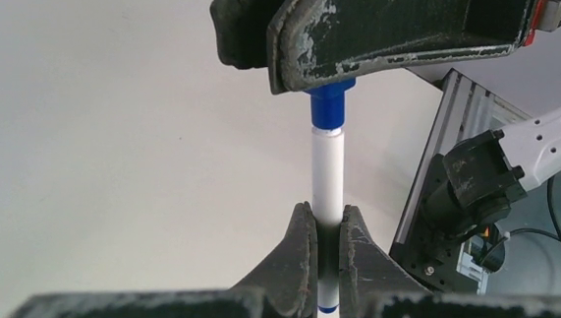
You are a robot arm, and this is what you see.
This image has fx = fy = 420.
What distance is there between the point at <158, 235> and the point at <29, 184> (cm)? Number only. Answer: 13.1
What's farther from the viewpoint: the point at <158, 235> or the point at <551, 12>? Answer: point at <158, 235>
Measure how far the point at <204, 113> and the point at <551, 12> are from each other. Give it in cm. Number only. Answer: 45.7
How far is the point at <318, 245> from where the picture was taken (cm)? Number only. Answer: 10.2
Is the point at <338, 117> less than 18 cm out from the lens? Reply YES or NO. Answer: YES
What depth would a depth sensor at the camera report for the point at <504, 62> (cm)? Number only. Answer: 67.1
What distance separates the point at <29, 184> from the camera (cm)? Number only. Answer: 44.3
